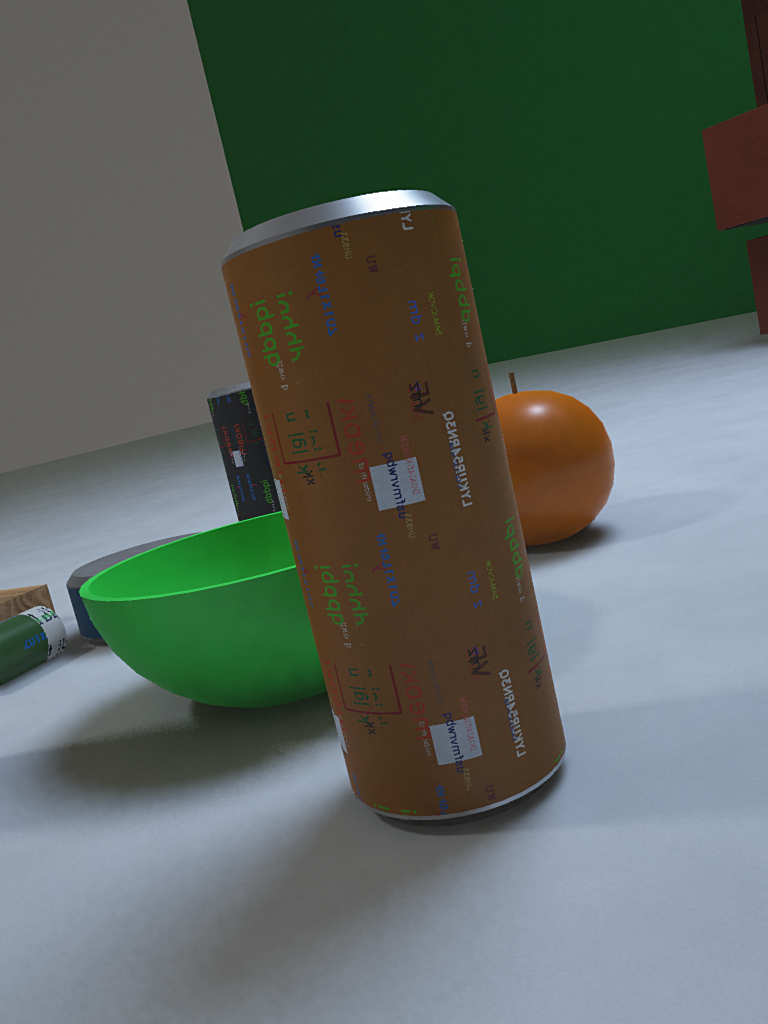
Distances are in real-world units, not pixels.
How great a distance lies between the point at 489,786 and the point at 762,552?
0.196m

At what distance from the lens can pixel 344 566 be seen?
18.4 centimetres

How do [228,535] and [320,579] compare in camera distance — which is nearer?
[320,579]

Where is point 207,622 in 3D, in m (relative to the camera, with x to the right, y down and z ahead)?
(-0.051, 0.032, 0.254)

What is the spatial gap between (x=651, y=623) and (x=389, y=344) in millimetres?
160

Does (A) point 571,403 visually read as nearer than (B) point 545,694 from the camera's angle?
No

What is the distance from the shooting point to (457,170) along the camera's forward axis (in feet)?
11.992

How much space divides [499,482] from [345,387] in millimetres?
40

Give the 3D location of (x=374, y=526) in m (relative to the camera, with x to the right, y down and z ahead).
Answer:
(-0.002, 0.003, 0.180)

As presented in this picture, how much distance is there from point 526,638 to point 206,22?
5.599 metres

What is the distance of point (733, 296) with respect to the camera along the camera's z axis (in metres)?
2.803

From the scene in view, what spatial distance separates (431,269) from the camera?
17.7cm

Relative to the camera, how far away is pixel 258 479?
1.987 feet

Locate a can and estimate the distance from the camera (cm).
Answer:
[398,503], 17.8 cm

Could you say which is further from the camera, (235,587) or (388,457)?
(235,587)

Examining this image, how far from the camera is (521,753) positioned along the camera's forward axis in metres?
0.192

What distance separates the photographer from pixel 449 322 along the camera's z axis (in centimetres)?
18.0

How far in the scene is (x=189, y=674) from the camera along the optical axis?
0.879 ft
